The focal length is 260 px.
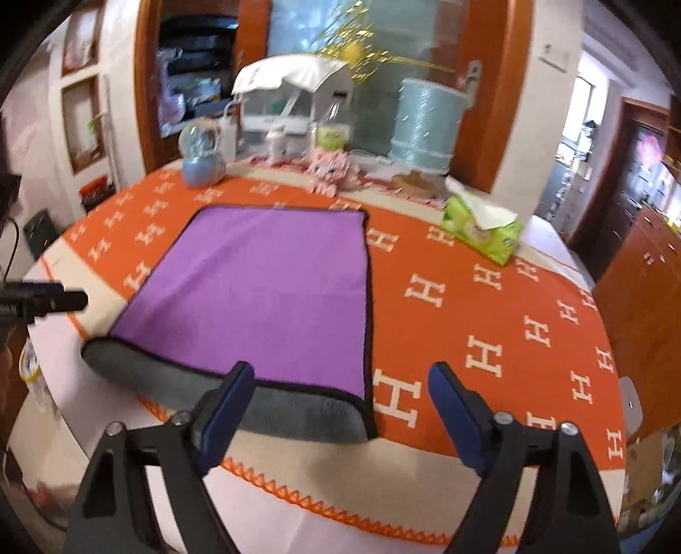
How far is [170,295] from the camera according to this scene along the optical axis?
258 mm

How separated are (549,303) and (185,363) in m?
0.500

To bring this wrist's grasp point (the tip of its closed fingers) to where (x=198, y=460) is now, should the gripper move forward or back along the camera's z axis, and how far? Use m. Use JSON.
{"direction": "back", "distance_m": 0.073}

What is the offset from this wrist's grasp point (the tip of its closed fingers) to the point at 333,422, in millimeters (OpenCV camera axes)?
(-7, 59, 47)

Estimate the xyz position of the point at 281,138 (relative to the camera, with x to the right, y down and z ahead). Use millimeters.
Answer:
(-148, -380, 550)

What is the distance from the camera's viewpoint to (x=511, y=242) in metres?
0.335

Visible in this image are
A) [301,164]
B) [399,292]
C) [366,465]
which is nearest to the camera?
[366,465]

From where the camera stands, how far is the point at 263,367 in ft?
0.711

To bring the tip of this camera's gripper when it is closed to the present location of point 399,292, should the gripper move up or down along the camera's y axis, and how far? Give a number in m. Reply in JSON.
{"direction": "up", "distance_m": 0.037}

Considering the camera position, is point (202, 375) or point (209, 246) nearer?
point (202, 375)

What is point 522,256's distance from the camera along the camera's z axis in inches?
16.16

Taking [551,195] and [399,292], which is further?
[551,195]

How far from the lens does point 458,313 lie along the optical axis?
291 mm

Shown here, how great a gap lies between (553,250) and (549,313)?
0.880 ft

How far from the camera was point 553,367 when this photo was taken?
240mm

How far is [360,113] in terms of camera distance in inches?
26.19

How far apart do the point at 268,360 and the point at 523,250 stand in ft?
1.632

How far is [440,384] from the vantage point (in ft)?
0.336

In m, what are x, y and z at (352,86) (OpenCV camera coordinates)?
(0.031, -0.602, 0.584)

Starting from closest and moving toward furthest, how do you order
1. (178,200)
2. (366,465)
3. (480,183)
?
(366,465) < (178,200) < (480,183)

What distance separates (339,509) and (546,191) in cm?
353.1

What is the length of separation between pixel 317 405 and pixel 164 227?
0.395 meters

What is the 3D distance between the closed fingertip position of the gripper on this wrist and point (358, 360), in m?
0.108

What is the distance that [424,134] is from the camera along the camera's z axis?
1.339 ft

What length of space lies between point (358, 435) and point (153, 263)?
0.343 metres

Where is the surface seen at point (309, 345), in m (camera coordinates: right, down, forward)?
(-0.030, 0.049, 0.239)

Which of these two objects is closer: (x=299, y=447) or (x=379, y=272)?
(x=299, y=447)
